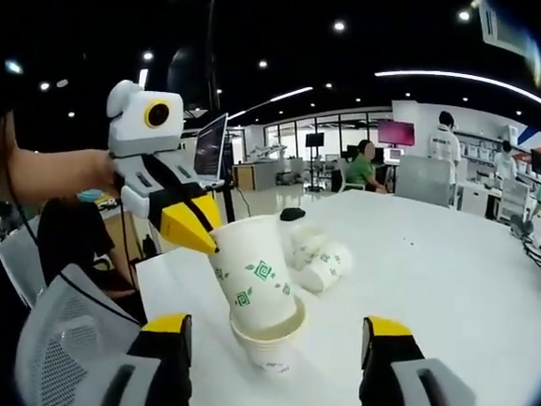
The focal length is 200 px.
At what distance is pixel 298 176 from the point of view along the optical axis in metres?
5.252

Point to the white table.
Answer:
(443, 292)

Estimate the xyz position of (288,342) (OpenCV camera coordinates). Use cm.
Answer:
(1.5, 11.7, 13.6)

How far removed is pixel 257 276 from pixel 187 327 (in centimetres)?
6.5

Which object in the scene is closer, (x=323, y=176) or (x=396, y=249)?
(x=396, y=249)

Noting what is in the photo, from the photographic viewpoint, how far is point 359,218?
2.235 feet

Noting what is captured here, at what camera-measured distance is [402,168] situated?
1325mm

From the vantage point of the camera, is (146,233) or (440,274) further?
(146,233)

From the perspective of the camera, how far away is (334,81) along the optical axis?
3.656 meters

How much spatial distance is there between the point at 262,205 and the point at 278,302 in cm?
356.8

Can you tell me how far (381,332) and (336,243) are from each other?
0.293m

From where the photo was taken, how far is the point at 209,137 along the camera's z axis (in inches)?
29.64

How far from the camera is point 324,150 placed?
5506 millimetres

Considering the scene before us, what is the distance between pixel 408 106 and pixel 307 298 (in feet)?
17.360

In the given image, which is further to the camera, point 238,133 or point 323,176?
point 238,133

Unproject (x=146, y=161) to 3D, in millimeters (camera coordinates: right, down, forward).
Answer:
(-125, -45, 170)

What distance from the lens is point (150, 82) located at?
2.523 metres

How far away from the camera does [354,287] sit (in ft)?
1.044
